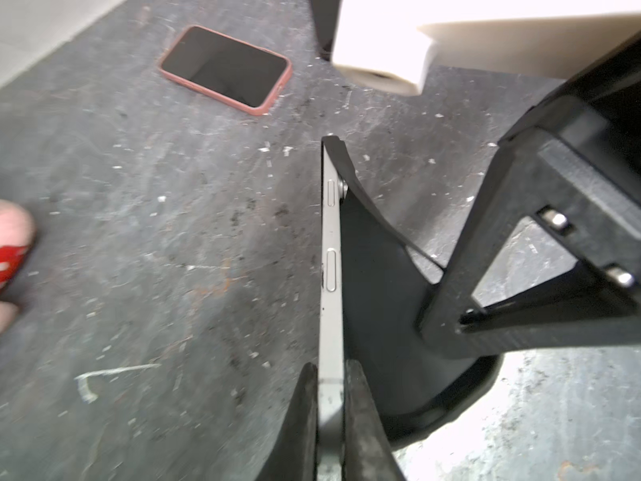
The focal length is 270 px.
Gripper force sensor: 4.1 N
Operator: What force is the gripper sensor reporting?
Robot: 4.1 N
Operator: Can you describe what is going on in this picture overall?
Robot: Black gripper parts are around a thin, silver-edged object seen edge-on, with small buttons along its side. Below is a worn grey floor covered in pale scuffs and specks, with a lighter surface in the top left corner.
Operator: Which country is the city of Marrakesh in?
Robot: Marrakesh is in Morocco.
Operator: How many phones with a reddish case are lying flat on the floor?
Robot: One
Operator: Give an estimate of the distance between the spot at <476, 437> and the phone at <330, 258>. I need it in mm.
Robot: 181 mm
